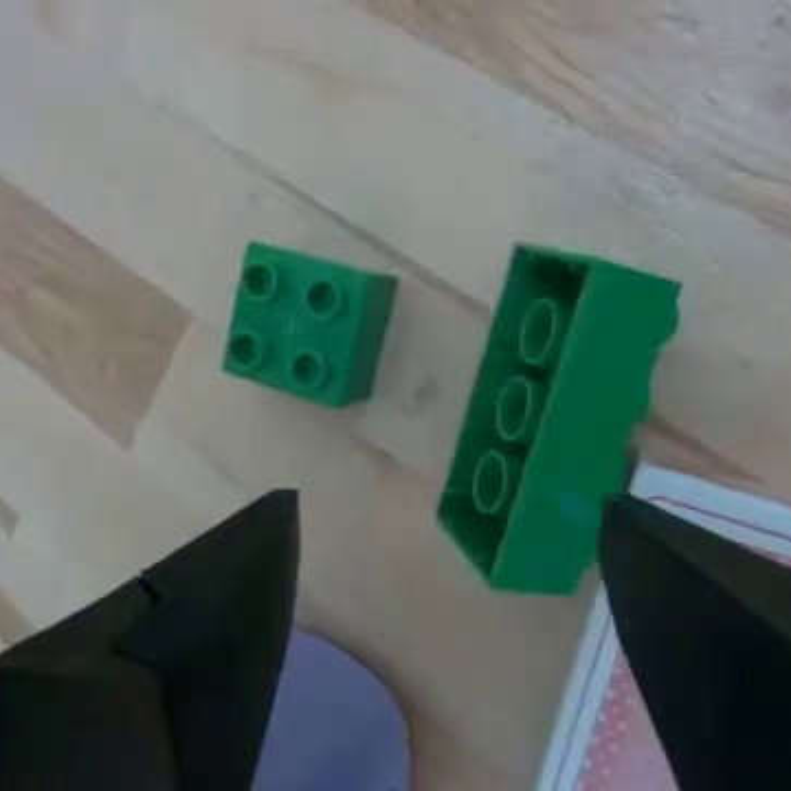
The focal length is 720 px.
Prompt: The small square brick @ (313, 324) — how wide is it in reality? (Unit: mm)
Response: Roughly 35 mm.

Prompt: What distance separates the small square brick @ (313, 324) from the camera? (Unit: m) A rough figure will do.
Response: I'd estimate 0.16 m.

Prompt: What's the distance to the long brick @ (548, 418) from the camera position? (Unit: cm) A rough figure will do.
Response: The depth is 13 cm.

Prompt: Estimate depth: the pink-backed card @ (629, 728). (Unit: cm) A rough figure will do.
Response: Close to 15 cm.

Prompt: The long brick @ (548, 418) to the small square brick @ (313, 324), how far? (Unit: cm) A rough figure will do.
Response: Around 6 cm.

